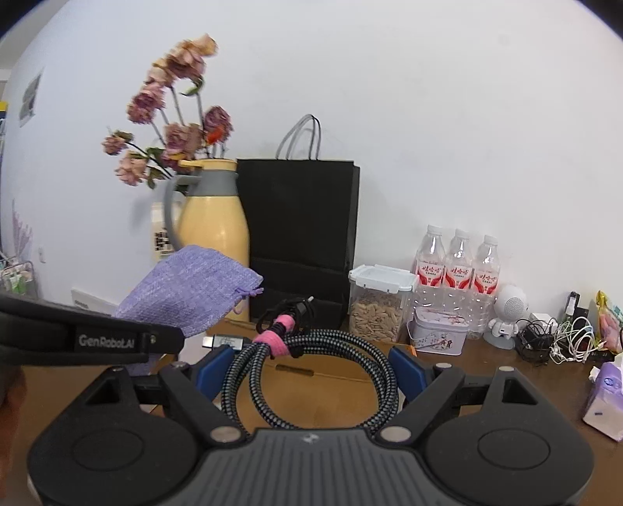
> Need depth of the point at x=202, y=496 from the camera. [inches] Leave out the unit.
1.4
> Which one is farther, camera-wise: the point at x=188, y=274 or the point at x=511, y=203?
point at x=511, y=203
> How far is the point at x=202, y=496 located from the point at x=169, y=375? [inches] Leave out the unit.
2.1
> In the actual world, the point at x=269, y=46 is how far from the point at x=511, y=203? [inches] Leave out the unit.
27.0
